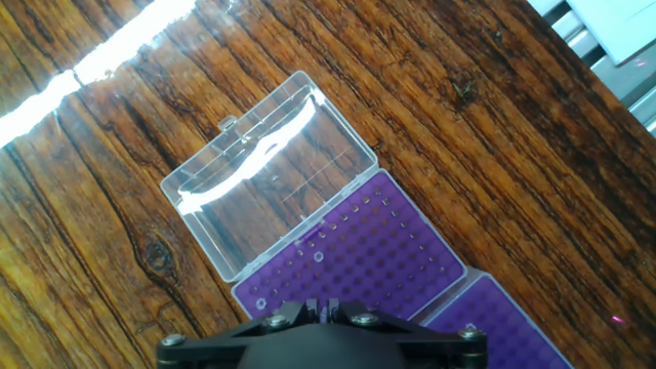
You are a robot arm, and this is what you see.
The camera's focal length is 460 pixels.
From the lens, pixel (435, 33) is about 0.333 metres away.
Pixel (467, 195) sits 0.325 metres from the camera.
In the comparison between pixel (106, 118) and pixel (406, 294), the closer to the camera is pixel (406, 294).
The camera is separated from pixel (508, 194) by 0.323 metres.
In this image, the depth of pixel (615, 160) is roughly 0.321 metres.
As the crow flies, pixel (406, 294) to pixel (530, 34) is 0.203 metres.
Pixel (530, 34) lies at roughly 0.329 metres from the camera.
